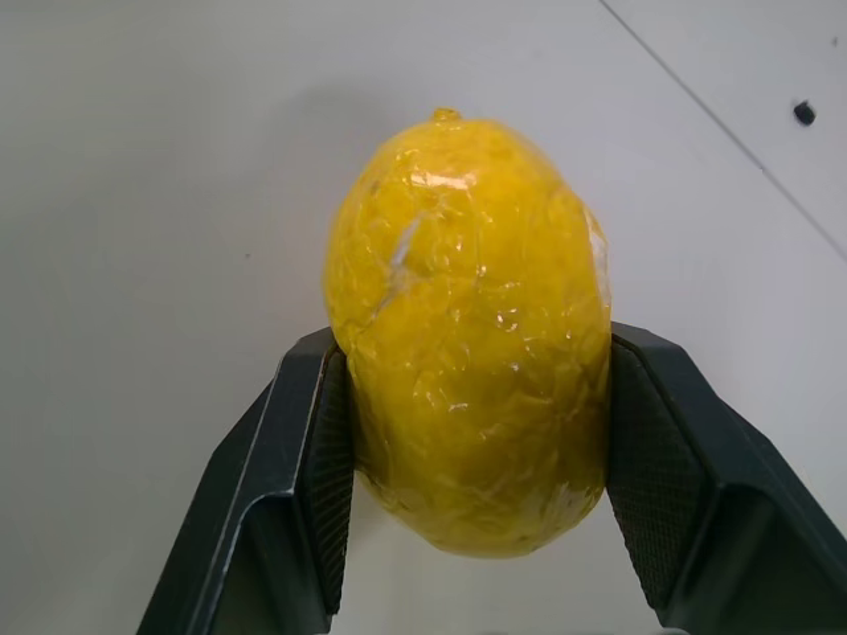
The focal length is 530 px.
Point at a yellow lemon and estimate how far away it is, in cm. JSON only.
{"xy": [466, 294], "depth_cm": 6.9}
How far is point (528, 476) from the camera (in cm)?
7.3
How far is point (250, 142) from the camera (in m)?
0.12
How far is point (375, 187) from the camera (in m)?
0.08
